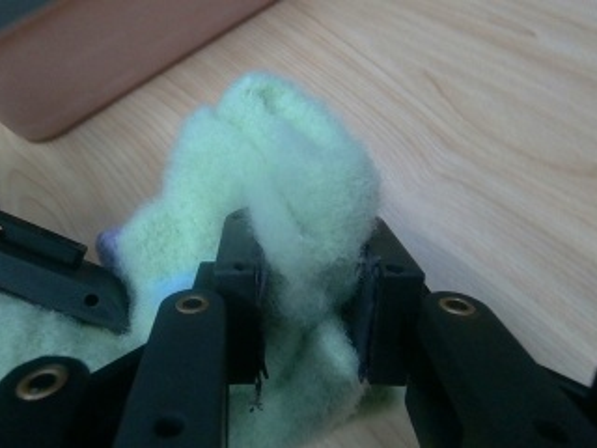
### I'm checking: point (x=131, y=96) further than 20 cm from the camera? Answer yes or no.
yes

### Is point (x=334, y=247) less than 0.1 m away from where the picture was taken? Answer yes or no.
yes

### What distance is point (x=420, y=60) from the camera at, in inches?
approximately 9.4 in

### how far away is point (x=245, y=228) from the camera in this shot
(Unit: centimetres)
approximately 8.8 cm

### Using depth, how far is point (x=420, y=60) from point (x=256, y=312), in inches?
approximately 8.4 in

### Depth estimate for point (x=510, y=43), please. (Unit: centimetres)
approximately 23.6 cm

